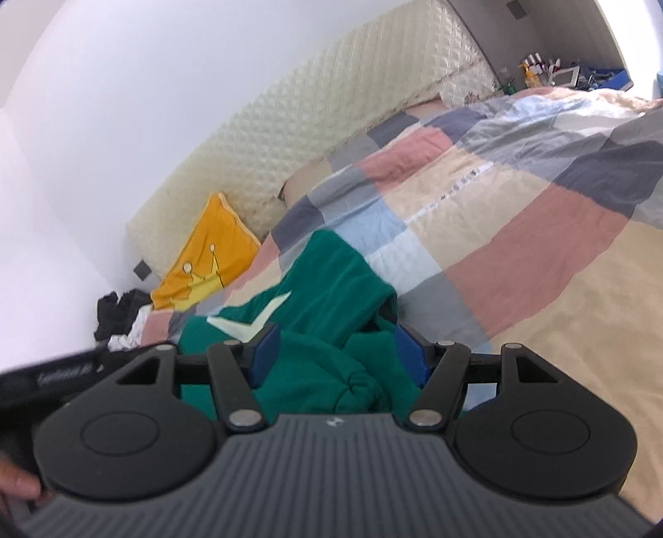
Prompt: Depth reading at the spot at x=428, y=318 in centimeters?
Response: 37.0

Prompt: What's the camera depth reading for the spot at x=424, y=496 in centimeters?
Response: 3.6

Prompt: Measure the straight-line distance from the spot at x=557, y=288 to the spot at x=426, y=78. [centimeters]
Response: 102.6

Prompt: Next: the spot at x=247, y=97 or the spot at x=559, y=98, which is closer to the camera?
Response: spot at x=559, y=98

